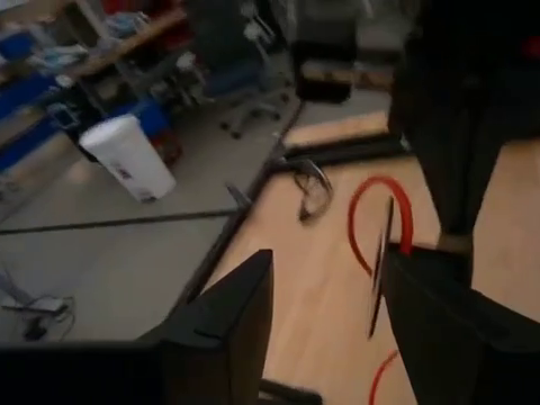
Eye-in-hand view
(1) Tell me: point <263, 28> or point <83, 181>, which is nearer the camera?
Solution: Point <263, 28>
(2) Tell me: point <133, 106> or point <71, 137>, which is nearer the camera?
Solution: Point <133, 106>
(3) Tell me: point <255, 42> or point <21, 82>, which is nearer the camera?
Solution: Point <255, 42>
